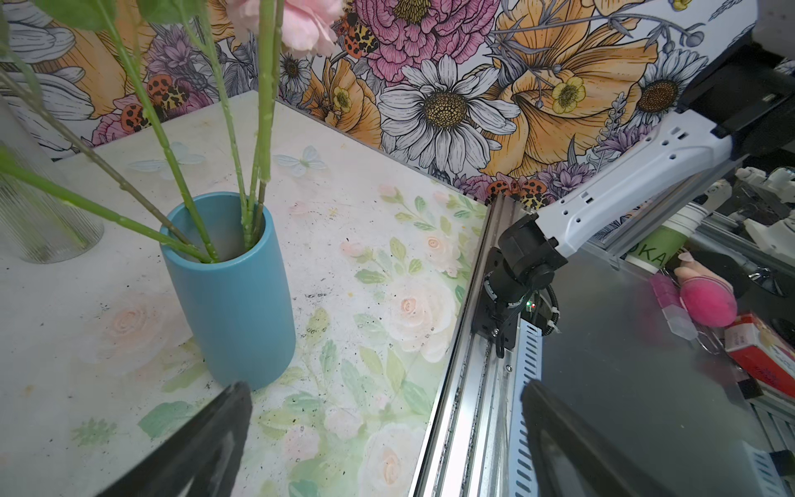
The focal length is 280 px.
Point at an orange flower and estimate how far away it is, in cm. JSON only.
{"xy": [340, 99], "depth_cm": 77.6}
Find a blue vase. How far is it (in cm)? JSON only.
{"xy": [233, 294], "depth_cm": 20.0}
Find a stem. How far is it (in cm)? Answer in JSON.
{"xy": [197, 220], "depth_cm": 20.7}
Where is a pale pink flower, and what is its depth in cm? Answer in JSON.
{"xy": [310, 16], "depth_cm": 17.2}
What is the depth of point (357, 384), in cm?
35.7
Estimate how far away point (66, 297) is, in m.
0.343
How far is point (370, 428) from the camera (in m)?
0.330
